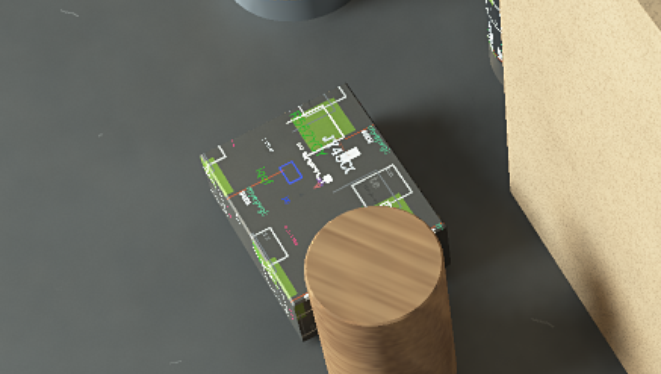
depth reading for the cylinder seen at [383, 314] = 0.61m
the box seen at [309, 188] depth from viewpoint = 0.71m
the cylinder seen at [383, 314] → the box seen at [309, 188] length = 0.11m
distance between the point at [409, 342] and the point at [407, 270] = 0.03m
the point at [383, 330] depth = 0.62m
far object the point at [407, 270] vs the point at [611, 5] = The point at [407, 270]
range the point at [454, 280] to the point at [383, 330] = 0.10m
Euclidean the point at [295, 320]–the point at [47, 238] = 0.12m
